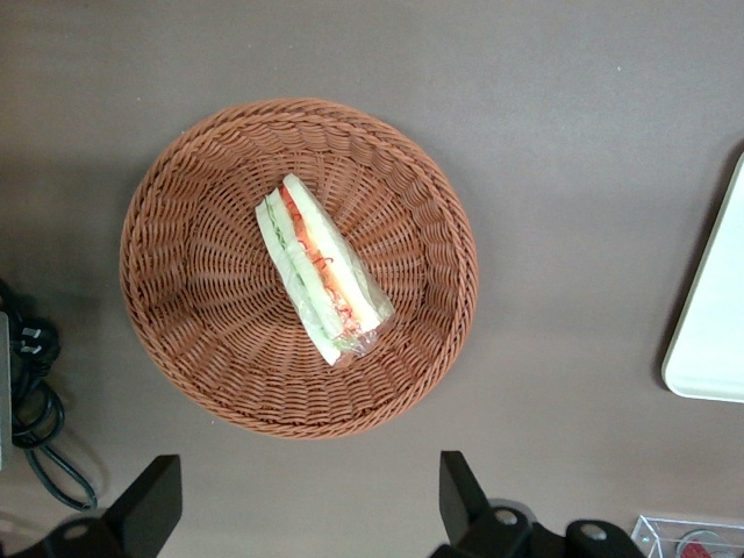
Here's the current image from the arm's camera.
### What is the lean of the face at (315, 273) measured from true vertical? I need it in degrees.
51°

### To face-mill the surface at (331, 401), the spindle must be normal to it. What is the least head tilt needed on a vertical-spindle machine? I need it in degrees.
62°

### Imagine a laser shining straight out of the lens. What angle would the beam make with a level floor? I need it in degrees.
72°

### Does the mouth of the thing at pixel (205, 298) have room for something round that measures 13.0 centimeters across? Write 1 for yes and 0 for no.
1

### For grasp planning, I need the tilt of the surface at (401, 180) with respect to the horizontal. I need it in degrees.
62°

